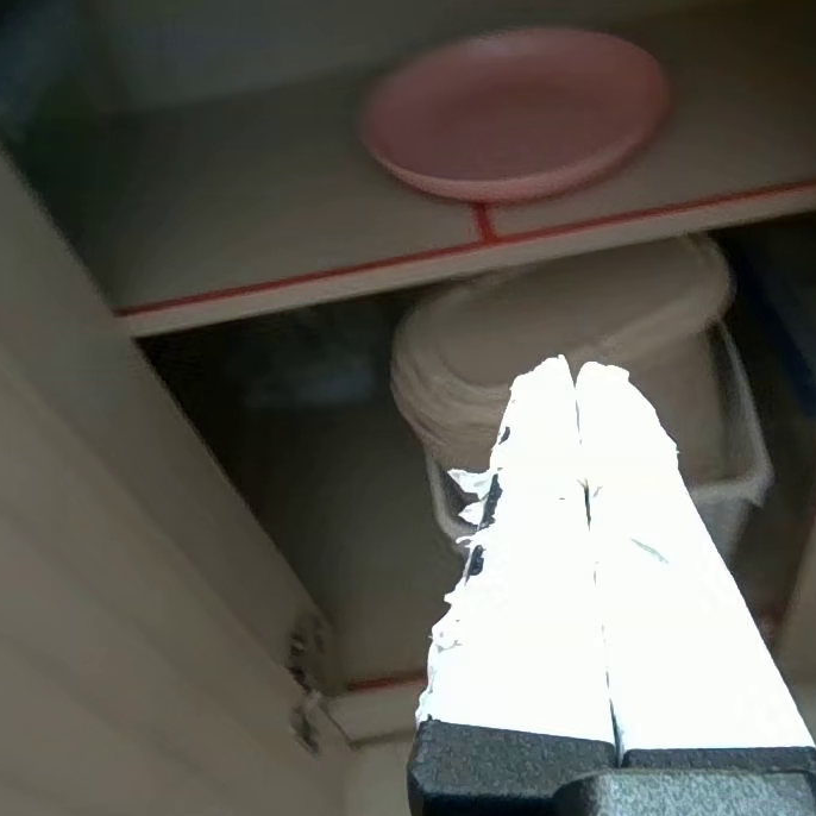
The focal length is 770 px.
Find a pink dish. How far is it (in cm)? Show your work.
Position in the image: (516, 108)
Opposite edges: (368, 148), (667, 82)
Span in the image = √((667 - 368)² + (148 - 82)²) = 306 px
Real span ≈ 19.4 cm
Depth = focal length × real span / span in the image = 770 × 19.4 / 306 = 48.8 cm
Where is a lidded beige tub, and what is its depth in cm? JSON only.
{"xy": [569, 321], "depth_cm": 52.8}
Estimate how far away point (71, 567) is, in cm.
35.6
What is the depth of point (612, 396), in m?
0.109
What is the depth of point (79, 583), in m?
0.358
